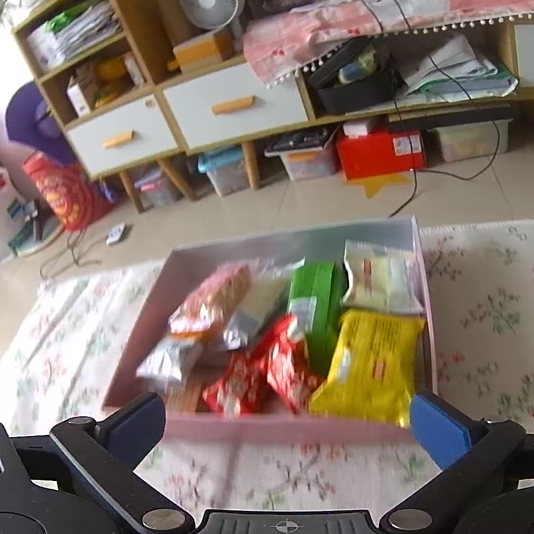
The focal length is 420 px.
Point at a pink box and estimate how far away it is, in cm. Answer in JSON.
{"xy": [265, 428], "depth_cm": 26.6}
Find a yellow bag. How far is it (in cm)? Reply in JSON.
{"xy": [372, 363], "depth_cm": 24.9}
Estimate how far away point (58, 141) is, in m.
1.215
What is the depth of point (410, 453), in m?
0.259
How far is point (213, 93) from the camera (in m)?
0.991
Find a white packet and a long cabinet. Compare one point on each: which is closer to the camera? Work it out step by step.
White packet: pixel (381, 276), depth ≈ 32.1 cm
Long cabinet: pixel (231, 110), depth ≈ 100.6 cm
Comparison: 32.1 < 100.6
Closer to the camera: white packet
